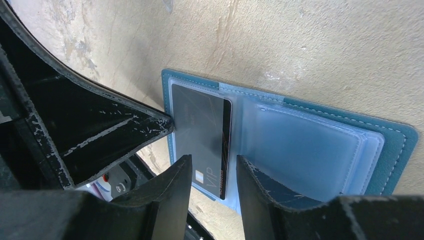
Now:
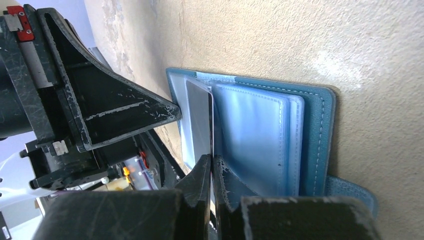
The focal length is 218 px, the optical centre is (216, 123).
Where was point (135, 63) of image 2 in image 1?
[105, 58]
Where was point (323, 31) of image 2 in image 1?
out of view
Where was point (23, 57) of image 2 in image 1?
out of view
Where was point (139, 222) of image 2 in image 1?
on the gripper
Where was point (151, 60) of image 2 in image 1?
[142, 60]
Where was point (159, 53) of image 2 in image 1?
[162, 55]
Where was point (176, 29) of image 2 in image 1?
[209, 35]
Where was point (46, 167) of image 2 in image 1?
out of view
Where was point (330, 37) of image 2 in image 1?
out of view
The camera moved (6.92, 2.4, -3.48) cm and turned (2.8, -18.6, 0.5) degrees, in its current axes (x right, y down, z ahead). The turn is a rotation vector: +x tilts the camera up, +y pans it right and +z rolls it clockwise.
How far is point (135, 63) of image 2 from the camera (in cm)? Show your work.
Match in image 1: (105, 58)
Lens distortion: small
Corrected for the turn = (105, 58) rotated by (-2.8, 18.6, -0.5) degrees = (184, 76)
Disparity in x = 184 - 135 = 49 px
Pixels from centre = 184 - 216 = -32 px
Depth = (focal length · move right - pixels from centre · move ahead) / disparity = (218 · 6.92 - (-32) · (-3.48)) / 49 = (1508.56 - 111.36) / 49 = 1397.2 / 49 = 28.5 cm
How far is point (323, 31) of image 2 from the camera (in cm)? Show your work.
Match in image 1: out of view, so can't triangulate
Estimated depth ≈ 7.9 cm
